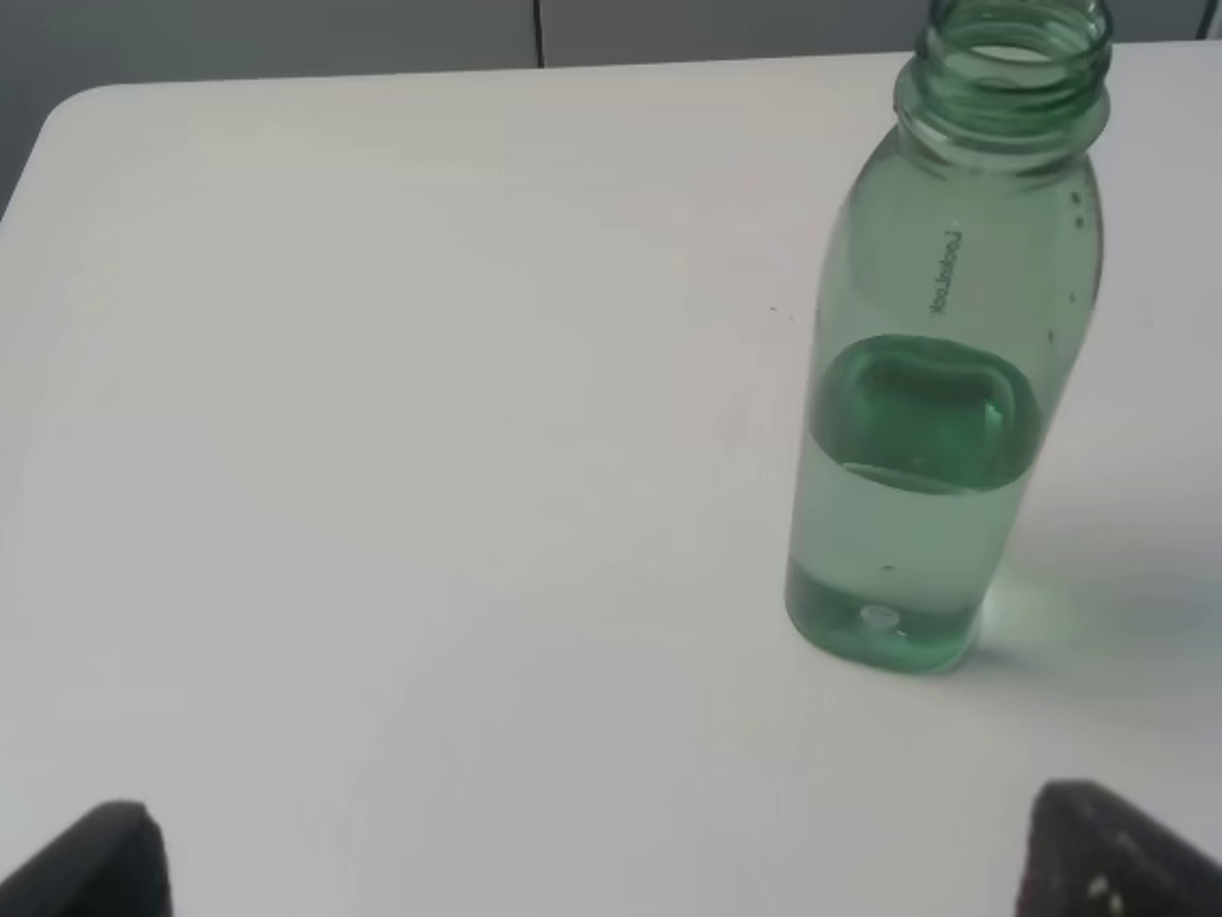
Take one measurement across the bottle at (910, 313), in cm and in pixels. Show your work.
Real size ≈ 6.4 cm
Edges: (821, 291), (1076, 355)
Apparent size = sqrt((1076 - 821)^2 + (355 - 291)^2) = 263 px
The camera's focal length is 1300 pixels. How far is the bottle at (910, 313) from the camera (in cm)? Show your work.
Distance from the camera = focal length * real size / apparent size = 1300 * 6.4 / 263 = 31.6 cm
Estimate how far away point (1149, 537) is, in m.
0.46
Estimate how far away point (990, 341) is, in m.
0.32
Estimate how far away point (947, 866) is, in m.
0.39
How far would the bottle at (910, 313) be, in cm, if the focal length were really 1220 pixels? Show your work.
Distance from the camera = focal length * real size / apparent size = 1220 * 6.4 / 263 = 29.7 cm
